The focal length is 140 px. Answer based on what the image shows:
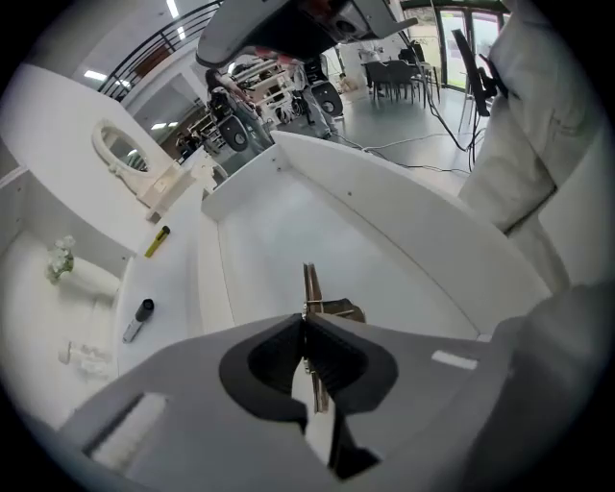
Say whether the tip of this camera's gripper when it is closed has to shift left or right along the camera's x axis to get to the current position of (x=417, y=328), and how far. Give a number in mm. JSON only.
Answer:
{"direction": "right", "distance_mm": 124}

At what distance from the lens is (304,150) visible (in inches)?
10.09

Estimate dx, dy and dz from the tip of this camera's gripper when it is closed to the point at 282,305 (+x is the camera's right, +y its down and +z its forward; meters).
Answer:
(-0.038, 0.041, 0.097)

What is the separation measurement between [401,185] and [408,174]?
1.4 centimetres

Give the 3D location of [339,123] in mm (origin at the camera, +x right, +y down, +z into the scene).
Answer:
(595, -1916, 1898)

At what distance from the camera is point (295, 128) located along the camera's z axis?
2.49 meters

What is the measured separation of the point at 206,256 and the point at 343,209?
0.949 feet

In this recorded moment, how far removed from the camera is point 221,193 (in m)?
0.36

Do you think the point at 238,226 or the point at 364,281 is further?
the point at 238,226

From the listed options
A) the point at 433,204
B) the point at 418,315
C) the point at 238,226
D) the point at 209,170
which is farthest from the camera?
the point at 209,170

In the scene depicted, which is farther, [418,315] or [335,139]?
[335,139]

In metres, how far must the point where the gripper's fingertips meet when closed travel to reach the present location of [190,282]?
0.12

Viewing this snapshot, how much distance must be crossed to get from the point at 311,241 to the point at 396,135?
1.97 m

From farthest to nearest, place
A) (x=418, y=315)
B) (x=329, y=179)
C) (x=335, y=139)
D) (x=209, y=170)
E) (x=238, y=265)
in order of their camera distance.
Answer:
1. (x=335, y=139)
2. (x=209, y=170)
3. (x=238, y=265)
4. (x=329, y=179)
5. (x=418, y=315)

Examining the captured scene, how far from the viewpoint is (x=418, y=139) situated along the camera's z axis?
112.8 centimetres

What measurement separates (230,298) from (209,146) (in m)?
5.23

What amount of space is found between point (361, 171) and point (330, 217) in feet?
0.35

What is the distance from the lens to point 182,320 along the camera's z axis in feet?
0.30

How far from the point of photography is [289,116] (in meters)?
2.67

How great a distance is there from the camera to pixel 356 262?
196 mm

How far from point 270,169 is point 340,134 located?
6.367ft

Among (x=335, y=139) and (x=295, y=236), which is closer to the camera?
(x=295, y=236)

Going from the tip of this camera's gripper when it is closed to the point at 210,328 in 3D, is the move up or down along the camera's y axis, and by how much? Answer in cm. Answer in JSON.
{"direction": "down", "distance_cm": 7.0}

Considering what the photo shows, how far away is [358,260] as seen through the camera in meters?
0.20

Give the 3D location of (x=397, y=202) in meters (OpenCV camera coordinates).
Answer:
(0.102, -0.044, 0.137)

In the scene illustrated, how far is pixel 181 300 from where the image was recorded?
0.11 meters

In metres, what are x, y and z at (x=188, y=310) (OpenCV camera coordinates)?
(-0.101, 0.061, 0.102)
